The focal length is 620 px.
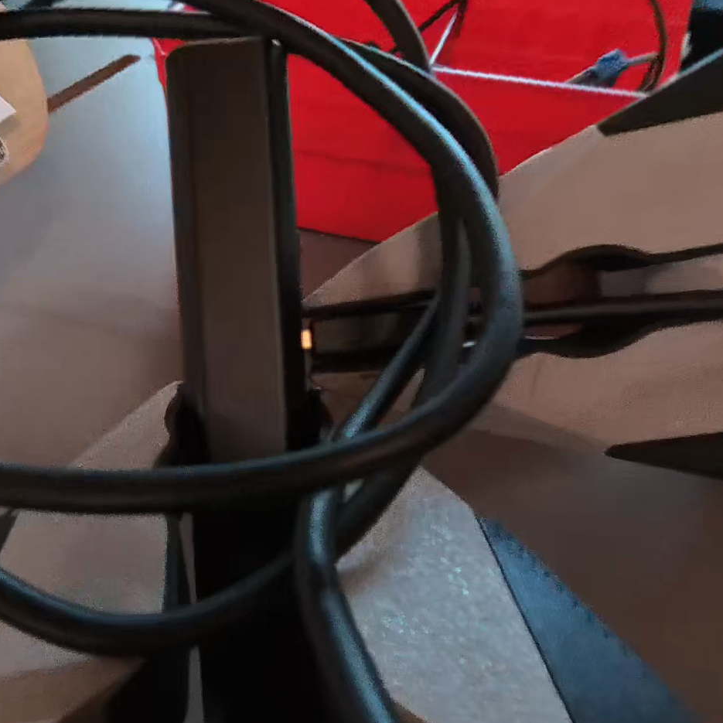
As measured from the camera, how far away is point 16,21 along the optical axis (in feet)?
0.34

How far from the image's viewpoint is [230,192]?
122mm

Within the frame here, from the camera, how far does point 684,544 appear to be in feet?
0.87

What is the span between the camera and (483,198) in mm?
97

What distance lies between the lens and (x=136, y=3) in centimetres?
71.5

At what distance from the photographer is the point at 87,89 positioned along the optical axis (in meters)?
0.54

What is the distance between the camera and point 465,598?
8.0 cm

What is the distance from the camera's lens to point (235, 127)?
0.12 metres
